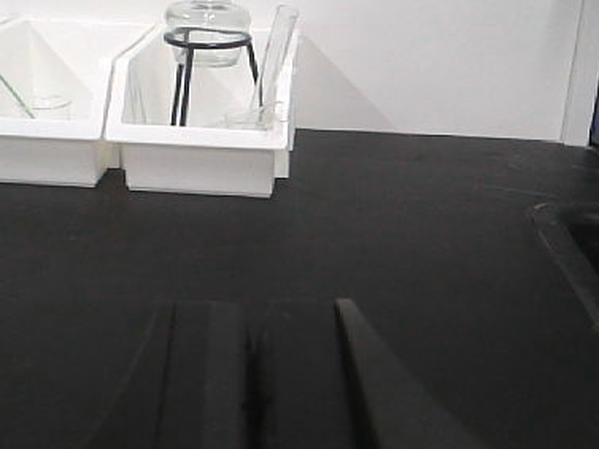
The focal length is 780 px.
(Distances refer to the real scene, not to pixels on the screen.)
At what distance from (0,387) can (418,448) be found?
393mm

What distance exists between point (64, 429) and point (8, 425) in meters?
0.03

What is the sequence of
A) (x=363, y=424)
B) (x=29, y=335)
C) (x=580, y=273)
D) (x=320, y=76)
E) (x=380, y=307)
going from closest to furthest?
1. (x=363, y=424)
2. (x=29, y=335)
3. (x=380, y=307)
4. (x=580, y=273)
5. (x=320, y=76)

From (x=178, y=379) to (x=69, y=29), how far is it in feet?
2.61

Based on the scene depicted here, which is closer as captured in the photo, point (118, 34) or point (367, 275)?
point (367, 275)

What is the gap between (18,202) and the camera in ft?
2.14

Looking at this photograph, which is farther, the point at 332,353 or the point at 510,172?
the point at 510,172

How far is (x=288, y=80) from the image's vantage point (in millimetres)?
696

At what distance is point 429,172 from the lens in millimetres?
794

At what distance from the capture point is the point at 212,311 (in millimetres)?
109

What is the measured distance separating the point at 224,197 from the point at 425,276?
19.8 centimetres

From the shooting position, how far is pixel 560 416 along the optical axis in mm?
456

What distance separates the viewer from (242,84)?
77.3 centimetres

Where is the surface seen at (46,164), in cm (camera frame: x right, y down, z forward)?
(-22.2, -5.3, 67.9)

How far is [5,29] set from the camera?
0.79 meters

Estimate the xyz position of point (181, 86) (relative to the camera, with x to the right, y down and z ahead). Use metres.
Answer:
(-0.108, -0.127, 0.710)

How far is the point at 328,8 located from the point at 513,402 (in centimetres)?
51.5

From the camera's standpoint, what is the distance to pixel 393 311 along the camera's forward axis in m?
0.55

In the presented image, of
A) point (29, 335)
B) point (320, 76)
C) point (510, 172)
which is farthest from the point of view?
point (320, 76)

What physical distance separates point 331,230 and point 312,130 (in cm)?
26.9

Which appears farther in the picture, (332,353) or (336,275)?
(336,275)

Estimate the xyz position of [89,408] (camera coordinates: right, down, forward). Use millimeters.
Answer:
(-111, 97, 423)

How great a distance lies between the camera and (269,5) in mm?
842
